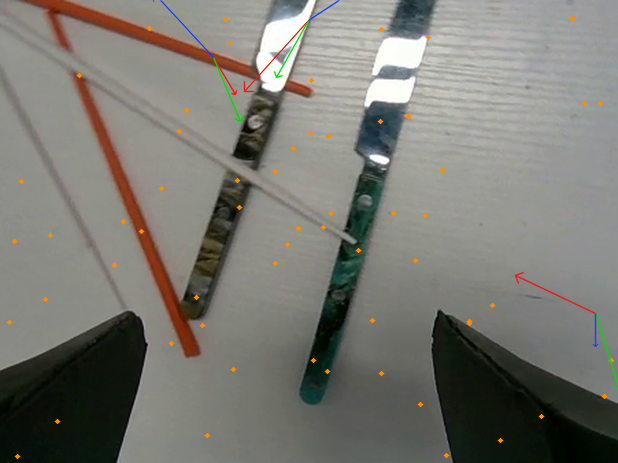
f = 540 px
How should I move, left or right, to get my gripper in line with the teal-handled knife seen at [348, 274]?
right

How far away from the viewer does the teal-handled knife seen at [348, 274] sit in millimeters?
254 mm

